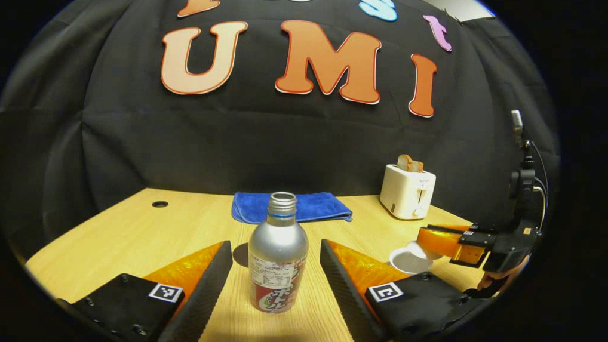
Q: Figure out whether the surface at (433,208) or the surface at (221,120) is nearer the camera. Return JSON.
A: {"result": "surface at (221,120)"}
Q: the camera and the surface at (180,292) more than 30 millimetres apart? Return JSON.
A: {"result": true}
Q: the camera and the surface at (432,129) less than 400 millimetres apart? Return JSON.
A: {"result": false}
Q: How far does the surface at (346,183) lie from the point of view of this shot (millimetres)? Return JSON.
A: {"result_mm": 651}
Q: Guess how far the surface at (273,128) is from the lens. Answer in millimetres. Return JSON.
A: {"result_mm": 519}
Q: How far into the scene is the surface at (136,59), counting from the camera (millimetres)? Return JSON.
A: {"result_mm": 342}
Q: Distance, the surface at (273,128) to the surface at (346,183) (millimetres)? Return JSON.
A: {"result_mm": 326}
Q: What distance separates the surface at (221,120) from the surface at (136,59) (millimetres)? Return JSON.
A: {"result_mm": 439}
